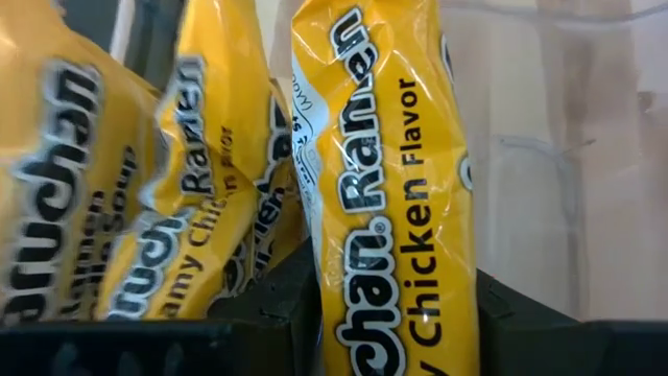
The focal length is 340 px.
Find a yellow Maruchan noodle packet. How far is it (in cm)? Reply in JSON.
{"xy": [379, 144], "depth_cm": 6.6}
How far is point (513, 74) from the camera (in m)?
0.201
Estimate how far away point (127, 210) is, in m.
0.102
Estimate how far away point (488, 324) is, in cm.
6.0
